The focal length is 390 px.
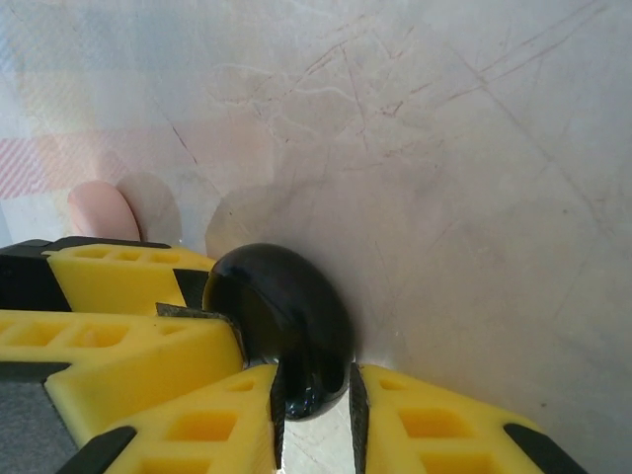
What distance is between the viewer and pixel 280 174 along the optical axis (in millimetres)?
103

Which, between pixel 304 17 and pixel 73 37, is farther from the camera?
pixel 73 37

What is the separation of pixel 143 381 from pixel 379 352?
0.177 feet

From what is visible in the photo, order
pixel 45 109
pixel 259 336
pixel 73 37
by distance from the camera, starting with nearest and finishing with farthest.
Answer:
pixel 259 336, pixel 73 37, pixel 45 109

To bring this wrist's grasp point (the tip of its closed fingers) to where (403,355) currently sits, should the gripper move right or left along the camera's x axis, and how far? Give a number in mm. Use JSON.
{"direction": "right", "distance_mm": 20}

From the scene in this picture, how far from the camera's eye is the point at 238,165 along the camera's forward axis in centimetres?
11.5

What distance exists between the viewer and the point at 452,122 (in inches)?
2.64

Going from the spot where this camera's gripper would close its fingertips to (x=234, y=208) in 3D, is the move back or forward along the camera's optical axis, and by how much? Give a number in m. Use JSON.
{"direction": "forward", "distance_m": 0.030}

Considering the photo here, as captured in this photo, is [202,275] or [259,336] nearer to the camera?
[259,336]

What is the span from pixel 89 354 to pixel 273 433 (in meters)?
0.04

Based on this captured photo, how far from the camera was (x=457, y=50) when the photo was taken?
0.207 ft

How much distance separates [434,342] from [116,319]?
0.236 ft

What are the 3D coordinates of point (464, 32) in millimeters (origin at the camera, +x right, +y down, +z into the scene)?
(25, -33, 62)

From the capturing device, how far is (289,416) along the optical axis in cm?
10.0

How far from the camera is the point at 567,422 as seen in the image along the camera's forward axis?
0.07 metres

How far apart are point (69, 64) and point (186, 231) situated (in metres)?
0.11

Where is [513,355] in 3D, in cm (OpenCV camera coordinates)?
(3.8, 2.2, 7.2)

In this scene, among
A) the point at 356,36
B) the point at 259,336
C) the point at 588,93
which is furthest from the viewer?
the point at 259,336

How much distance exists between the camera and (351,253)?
3.66 inches

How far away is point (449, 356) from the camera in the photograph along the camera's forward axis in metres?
0.08

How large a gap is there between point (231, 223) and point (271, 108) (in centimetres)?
4.3

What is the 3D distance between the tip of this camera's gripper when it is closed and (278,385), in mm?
13

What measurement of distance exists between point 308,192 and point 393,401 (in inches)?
2.03

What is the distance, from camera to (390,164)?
0.257 ft

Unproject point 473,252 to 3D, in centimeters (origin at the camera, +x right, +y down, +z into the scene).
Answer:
(3.0, 0.3, 7.1)

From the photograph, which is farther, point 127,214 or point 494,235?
point 127,214

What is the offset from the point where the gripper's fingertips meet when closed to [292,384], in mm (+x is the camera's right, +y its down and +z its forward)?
(-6, 1, 2)
